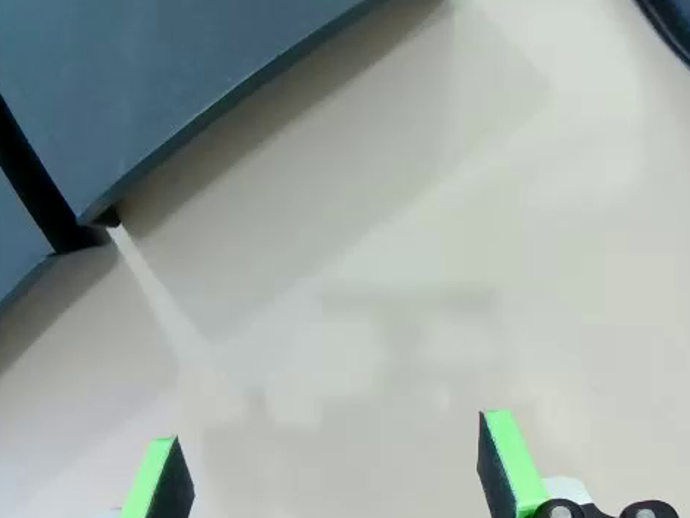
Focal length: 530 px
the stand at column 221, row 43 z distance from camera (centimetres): 20.5
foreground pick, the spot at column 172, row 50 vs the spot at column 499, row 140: spot at column 172, row 50
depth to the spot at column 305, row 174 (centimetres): 26.4
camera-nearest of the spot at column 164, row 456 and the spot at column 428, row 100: spot at column 164, row 456
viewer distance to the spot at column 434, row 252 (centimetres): 25.1
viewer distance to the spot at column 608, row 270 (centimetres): 23.9
